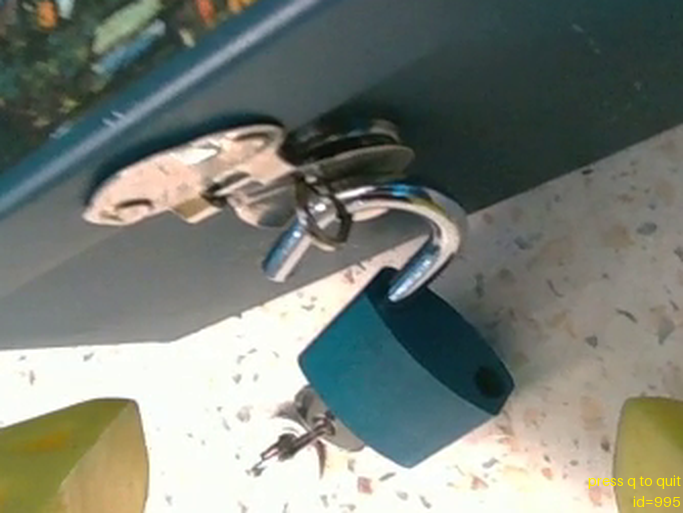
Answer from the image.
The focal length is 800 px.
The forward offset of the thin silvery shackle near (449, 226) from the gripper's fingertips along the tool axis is 1.1cm.
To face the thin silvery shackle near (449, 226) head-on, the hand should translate 0.8cm right and 2.2cm up.
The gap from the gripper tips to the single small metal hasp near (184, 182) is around 4.1cm.
